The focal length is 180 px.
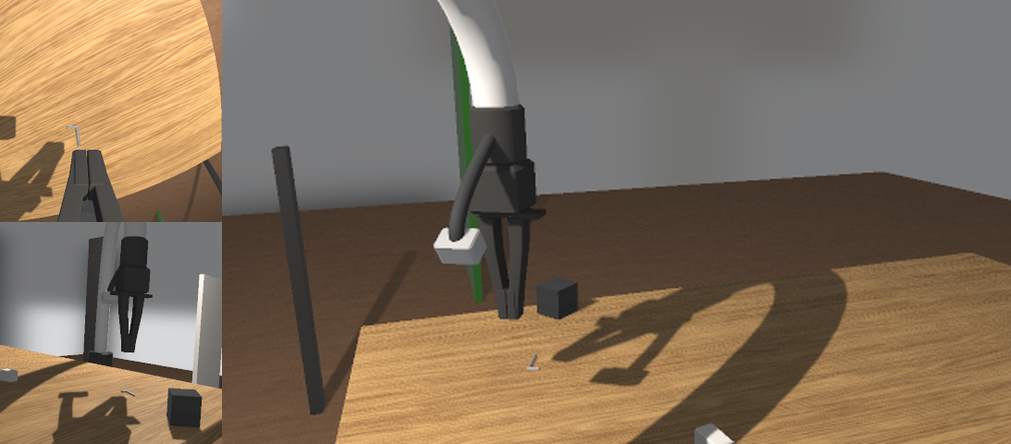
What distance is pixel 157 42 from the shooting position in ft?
0.597

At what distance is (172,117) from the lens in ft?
0.784

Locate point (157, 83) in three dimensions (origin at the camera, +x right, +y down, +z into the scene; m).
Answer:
(0.055, -0.031, 0.208)

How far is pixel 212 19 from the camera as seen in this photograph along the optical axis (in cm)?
88.7

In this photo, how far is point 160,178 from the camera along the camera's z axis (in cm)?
31.3

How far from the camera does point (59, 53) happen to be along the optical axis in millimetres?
171

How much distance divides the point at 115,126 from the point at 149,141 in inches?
2.39

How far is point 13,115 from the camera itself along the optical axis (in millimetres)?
199

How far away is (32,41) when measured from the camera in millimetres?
159

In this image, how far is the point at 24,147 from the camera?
229 mm

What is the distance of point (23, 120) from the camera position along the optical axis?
20.5 centimetres

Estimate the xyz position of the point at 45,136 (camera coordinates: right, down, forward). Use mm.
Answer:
(-85, 34, 224)

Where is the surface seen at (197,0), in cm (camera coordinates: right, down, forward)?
(10.3, -11.8, 16.2)
